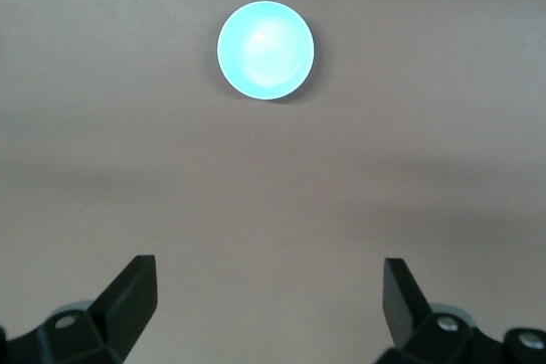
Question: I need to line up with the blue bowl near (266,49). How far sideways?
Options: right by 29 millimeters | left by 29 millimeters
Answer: left by 29 millimeters

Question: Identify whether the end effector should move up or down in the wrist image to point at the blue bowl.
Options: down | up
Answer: up

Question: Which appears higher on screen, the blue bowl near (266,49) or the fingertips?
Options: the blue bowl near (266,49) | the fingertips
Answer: the blue bowl near (266,49)

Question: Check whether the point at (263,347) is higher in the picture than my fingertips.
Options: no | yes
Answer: no

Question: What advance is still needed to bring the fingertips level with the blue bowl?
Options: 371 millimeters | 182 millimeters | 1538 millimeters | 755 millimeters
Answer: 371 millimeters

